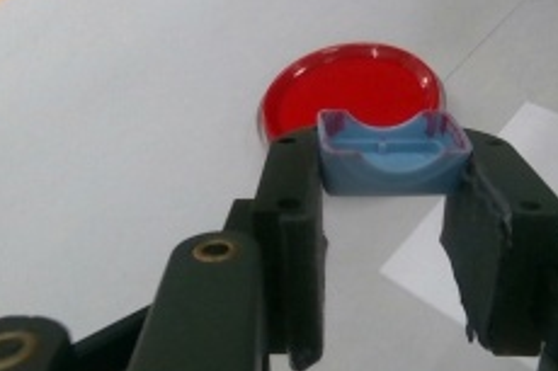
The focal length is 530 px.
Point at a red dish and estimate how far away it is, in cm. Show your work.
Location: (352, 90)
Edges: (262, 98), (435, 76)
Size in the image = √((435 - 262)² + (98 - 76)²) = 174 px
Real size ≈ 7.5 cm
Distance = focal length × real size / size in the image = 530 × 7.5 / 174 = 22.8 cm
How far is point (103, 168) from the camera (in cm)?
23.7
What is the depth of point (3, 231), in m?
0.222
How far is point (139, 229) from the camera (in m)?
0.213
